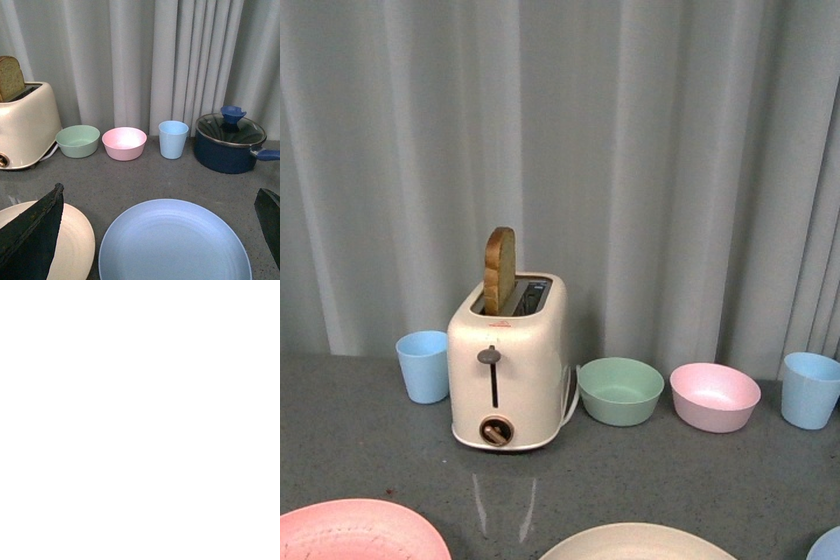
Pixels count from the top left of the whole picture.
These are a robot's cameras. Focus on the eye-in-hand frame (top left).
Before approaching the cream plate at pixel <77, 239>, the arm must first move 10.8cm to the left and 25.4cm down.
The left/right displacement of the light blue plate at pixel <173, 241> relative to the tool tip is 4.9cm to the right.
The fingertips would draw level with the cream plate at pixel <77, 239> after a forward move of 17.0cm.
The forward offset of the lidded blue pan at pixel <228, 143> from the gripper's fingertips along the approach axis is 36.1cm.
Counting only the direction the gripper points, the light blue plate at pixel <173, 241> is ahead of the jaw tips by 17.4cm.
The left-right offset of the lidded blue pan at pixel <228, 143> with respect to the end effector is 18.7cm to the right.
